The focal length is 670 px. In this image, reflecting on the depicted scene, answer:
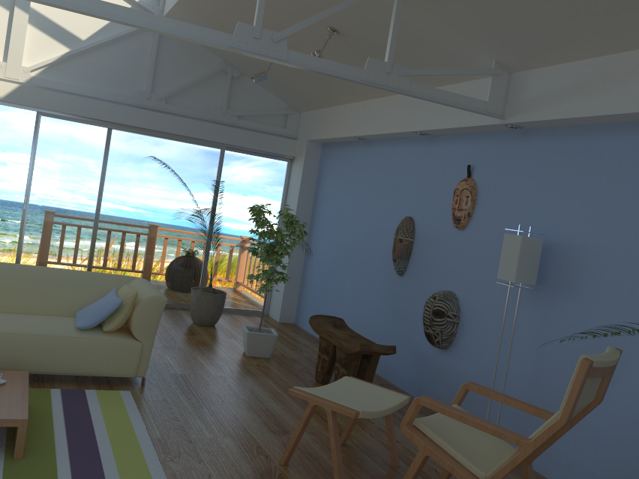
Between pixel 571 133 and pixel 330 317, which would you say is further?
pixel 330 317

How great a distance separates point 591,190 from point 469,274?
1.26 meters

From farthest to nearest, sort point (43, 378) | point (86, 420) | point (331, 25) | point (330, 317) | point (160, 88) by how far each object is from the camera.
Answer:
1. point (160, 88)
2. point (330, 317)
3. point (331, 25)
4. point (43, 378)
5. point (86, 420)

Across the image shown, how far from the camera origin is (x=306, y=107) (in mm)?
7853

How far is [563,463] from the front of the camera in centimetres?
398

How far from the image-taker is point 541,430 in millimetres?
2896

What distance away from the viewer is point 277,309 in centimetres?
808

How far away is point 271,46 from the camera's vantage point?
388 centimetres

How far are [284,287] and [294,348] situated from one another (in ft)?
4.56

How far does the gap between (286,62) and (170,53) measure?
13.3 feet

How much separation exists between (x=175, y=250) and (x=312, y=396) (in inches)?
180

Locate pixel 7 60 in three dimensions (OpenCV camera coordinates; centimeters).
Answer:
(-320, -184, 685)

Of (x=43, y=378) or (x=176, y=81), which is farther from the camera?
(x=176, y=81)

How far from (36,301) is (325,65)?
2735 mm

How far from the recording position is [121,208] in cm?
748

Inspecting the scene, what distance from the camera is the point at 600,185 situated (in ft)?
13.1

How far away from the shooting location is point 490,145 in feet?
16.4

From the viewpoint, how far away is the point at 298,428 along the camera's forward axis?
360 centimetres

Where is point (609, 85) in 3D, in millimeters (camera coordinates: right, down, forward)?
(1650, -875, 3756)

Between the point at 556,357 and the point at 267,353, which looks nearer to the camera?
the point at 556,357

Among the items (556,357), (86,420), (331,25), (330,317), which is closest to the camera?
(86,420)

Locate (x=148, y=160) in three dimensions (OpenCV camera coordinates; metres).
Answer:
(-1.94, -0.90, 7.54)

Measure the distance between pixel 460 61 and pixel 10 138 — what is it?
35.2 ft
